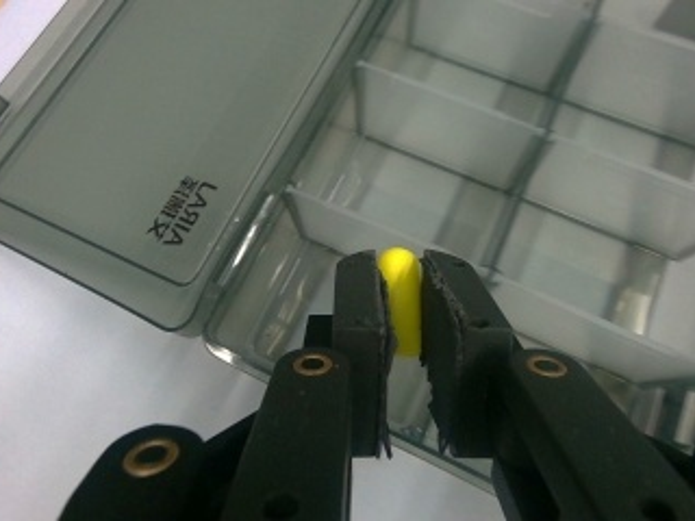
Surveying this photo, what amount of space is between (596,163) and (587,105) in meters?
0.059

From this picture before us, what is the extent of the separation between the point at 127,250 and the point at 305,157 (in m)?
0.073

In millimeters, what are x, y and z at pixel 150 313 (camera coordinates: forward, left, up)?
(157, 65, -18)

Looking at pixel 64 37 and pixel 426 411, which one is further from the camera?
pixel 64 37

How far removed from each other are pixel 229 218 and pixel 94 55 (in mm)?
110

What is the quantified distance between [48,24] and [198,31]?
6.6 centimetres

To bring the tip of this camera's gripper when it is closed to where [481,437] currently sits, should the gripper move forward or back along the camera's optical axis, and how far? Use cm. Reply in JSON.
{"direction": "back", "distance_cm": 3.9}

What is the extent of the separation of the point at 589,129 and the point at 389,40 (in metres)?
0.090

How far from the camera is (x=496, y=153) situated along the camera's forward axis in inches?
6.26

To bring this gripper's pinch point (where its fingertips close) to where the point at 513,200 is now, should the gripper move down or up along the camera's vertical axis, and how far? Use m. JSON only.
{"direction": "up", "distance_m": 0.030}

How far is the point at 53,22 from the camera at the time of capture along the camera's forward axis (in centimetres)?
20.8

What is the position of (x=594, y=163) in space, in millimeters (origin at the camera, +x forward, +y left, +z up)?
(141, -75, 29)

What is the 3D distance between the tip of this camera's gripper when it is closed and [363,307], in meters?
0.036

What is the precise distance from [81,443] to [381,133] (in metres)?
0.153

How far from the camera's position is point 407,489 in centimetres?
15.3

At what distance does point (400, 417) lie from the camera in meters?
0.157

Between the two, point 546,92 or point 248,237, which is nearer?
point 248,237

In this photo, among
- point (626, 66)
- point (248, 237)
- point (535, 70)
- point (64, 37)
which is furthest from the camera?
point (64, 37)

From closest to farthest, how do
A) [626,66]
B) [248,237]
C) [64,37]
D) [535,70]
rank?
[248,237] < [626,66] < [535,70] < [64,37]

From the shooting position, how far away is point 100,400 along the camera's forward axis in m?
0.166

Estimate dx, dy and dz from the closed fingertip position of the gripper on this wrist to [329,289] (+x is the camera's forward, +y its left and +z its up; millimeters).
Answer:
(58, 19, -3)

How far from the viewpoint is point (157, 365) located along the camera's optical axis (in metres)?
0.168

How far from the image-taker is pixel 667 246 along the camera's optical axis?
16.2cm

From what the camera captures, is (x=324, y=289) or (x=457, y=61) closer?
(x=324, y=289)

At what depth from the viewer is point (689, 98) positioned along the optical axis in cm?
16.1

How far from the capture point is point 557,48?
169 millimetres

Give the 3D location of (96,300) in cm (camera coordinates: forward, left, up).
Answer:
(17.6, 9.3, -1.5)
